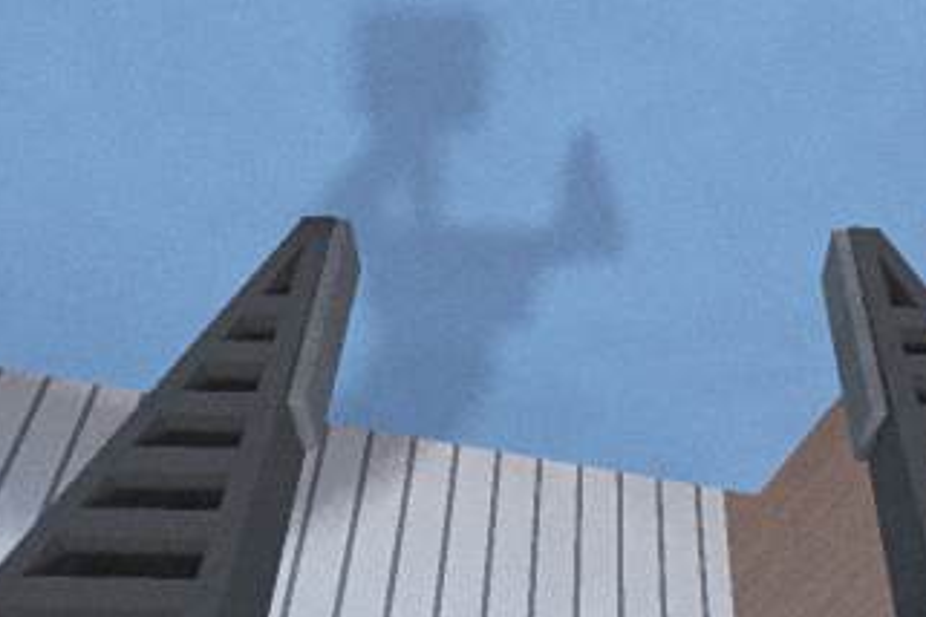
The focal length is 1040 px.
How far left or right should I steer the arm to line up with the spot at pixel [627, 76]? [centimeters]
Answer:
right 1.0 cm
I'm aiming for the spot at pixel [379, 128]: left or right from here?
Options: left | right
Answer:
left
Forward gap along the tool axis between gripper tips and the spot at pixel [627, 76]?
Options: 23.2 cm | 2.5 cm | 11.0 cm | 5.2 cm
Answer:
23.2 cm
